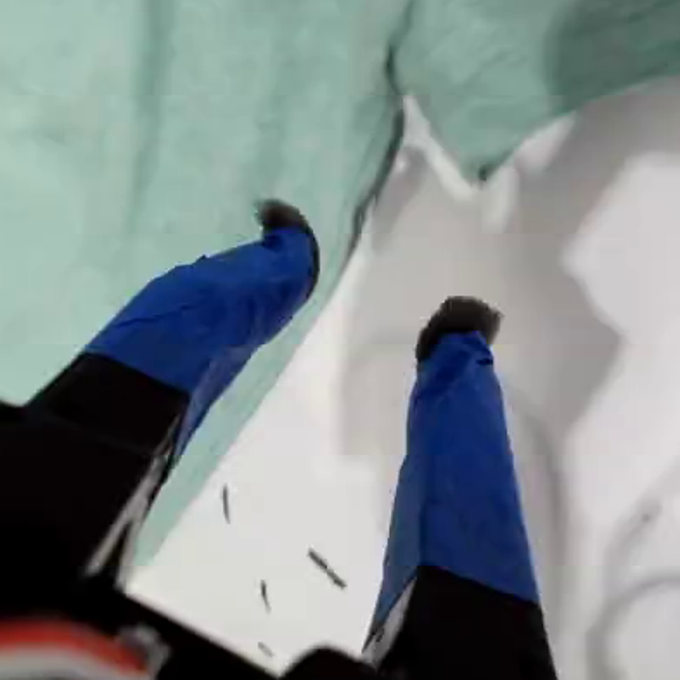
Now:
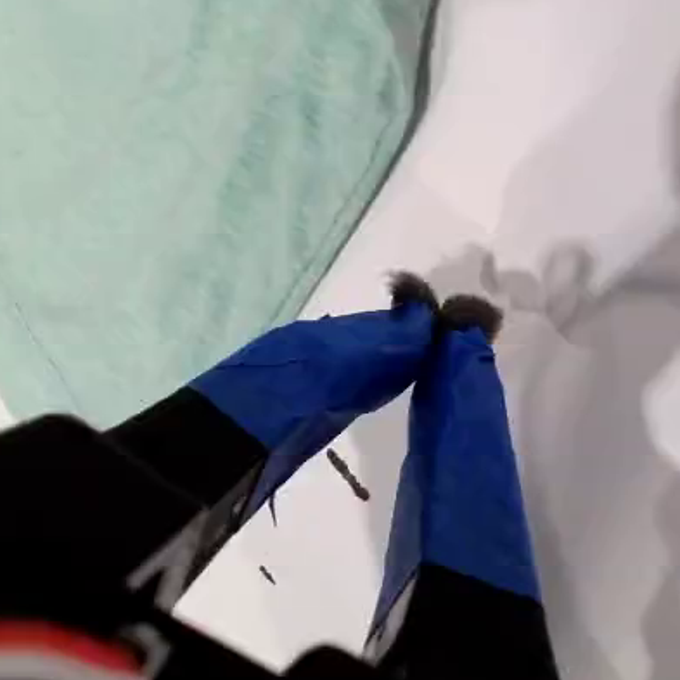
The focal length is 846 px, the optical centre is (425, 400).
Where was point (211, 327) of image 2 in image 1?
[207, 466]
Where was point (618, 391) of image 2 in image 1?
[535, 508]
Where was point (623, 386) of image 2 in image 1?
[538, 505]
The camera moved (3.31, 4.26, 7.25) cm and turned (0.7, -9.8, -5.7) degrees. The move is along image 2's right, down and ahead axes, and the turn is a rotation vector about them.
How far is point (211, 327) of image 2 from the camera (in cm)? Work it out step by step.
Match in image 1: (207, 466)
Lens distortion: small
With the camera's turn undone = (207, 466) rotated by (-0.7, 9.8, 5.7) degrees = (350, 460)
Disparity in x = 350 - 211 = 139 px
Pixels from centre = 350 - 425 = -75 px
Depth = (focal length * move right - pixels from centre * move ahead) / disparity = (846 * 3.31 - (-75) * 7.25) / 139 = (2800.26 - (-543.75)) / 139 = 3344.01 / 139 = 24.1 cm
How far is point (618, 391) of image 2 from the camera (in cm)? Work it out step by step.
Match in image 1: (535, 508)
Lens distortion: small
With the camera's turn undone = (535, 508) rotated by (-0.7, 9.8, 5.7) degrees = (675, 541)
Disparity in y = 541 - 391 = 150 px
Pixels from centre = 541 - 400 = 141 px
Depth = (focal length * move down - pixels from centre * move ahead) / disparity = (846 * 4.26 - 141 * 7.25) / 150 = (3603.96 - 1022.25) / 150 = 2581.71 / 150 = 17.2 cm
